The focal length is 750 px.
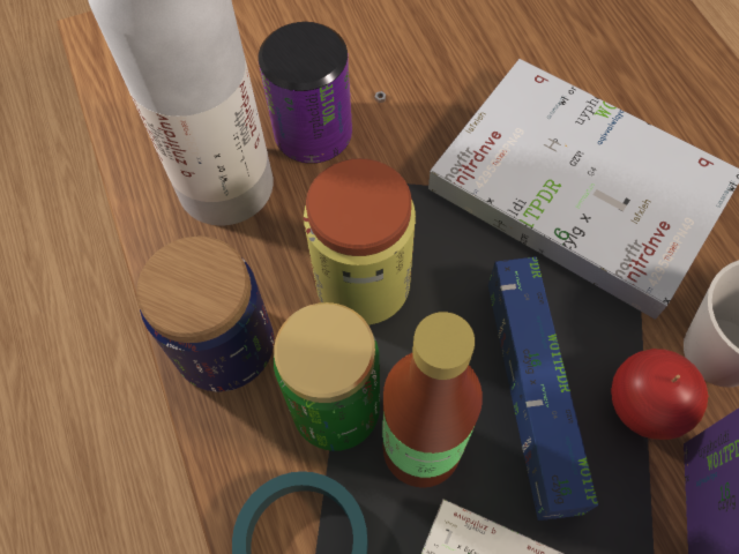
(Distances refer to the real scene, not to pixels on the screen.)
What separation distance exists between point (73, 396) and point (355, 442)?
2.718 feet

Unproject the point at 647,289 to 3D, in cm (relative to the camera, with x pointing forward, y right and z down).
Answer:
(60.0, 22.4, 1.0)

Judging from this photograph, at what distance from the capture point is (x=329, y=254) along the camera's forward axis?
0.519 m

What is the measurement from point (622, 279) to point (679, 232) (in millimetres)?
68

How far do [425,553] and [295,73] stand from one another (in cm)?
37.9

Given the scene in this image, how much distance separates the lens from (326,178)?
0.525 meters

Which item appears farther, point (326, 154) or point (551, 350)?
point (326, 154)

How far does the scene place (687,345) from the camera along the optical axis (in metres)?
0.596

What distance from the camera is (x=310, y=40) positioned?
0.616 meters

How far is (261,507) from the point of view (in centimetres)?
54.4

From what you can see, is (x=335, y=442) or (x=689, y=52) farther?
(x=689, y=52)

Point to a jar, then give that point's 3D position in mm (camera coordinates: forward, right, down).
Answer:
(329, 374), at (459, -25, 60)

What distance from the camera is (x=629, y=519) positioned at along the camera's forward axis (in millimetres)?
551

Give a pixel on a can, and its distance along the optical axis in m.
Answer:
(307, 90), 0.599 m

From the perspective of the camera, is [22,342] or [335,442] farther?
[22,342]

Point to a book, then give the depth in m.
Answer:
[587,186], 0.644 m

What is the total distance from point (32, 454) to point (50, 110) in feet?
2.284

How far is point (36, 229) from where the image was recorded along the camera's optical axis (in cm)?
137.6

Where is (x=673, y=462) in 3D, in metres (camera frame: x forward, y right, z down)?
(0.570, 0.232, 0.142)

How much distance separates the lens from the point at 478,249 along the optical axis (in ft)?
2.137
